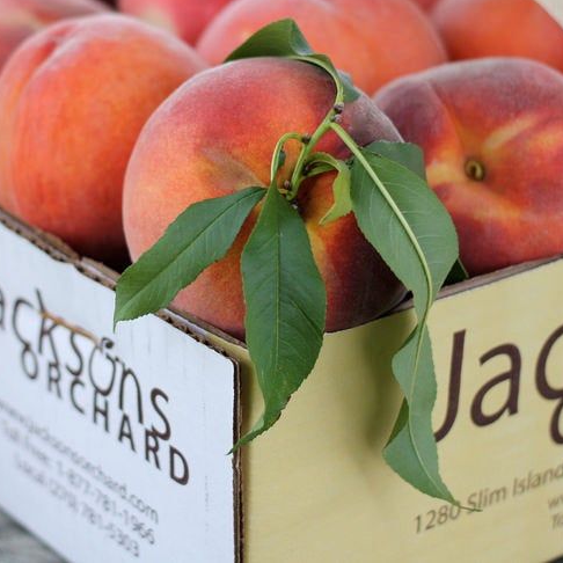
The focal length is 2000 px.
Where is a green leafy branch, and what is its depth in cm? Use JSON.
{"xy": [293, 262], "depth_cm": 50.0}
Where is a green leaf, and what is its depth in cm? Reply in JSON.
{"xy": [424, 275], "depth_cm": 49.9}
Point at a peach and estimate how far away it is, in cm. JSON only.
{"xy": [242, 160], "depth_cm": 52.1}
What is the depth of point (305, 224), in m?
0.52
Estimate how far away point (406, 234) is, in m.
0.50
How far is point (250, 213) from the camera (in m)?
0.52
